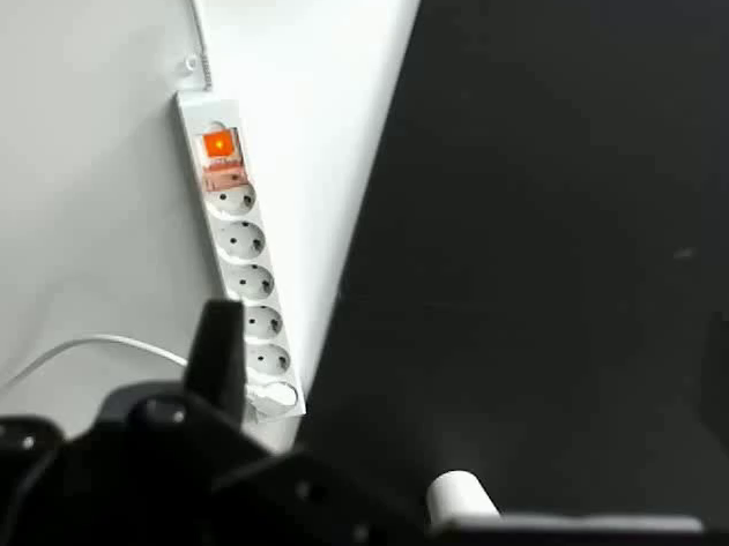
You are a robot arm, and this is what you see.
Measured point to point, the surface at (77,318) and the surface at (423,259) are 12.6in apart.
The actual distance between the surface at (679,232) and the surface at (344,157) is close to 13.8in.
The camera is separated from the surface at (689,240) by 33.6in.
